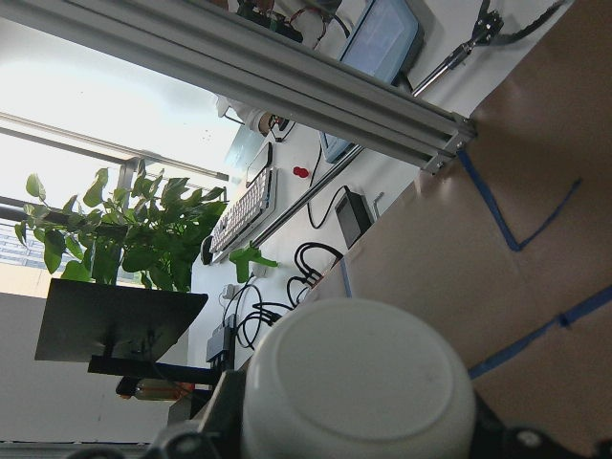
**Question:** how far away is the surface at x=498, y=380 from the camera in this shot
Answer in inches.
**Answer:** 15.5 inches

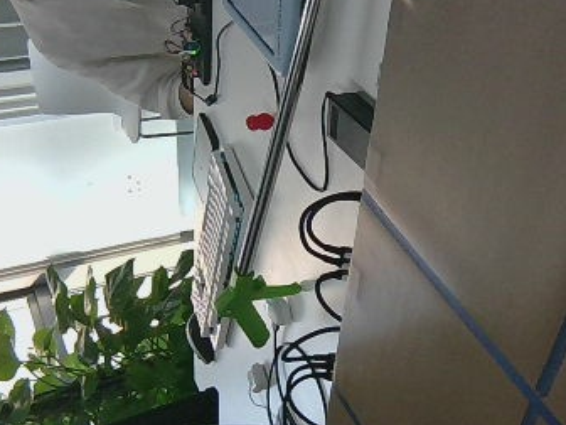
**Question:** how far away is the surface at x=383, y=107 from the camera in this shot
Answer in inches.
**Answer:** 23.3 inches

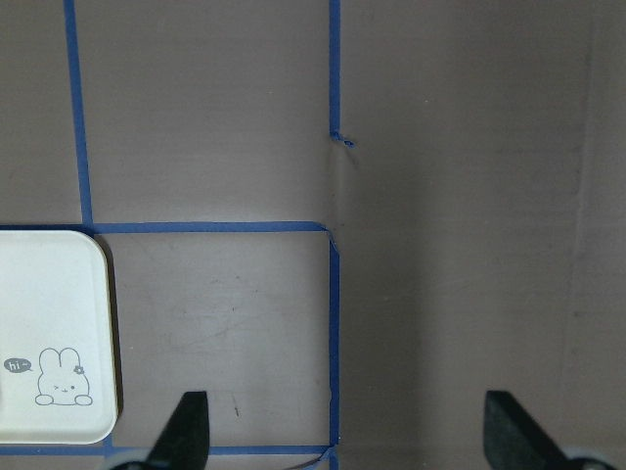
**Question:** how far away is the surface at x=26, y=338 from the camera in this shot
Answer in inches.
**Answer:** 18.1 inches

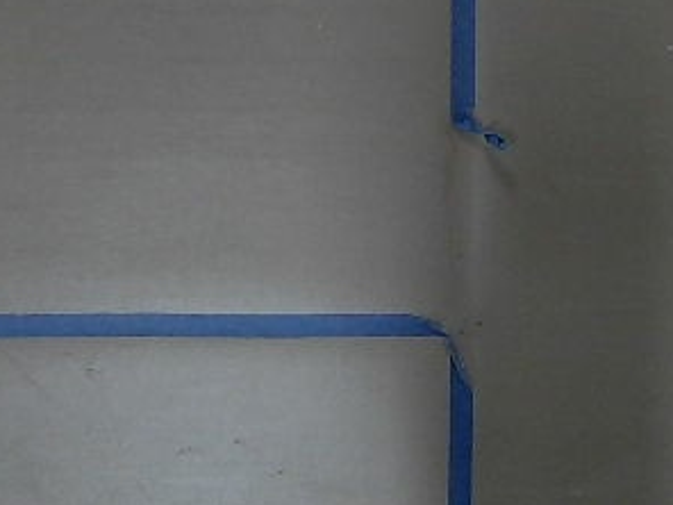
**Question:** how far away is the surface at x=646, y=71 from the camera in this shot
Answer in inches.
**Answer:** 17.0 inches

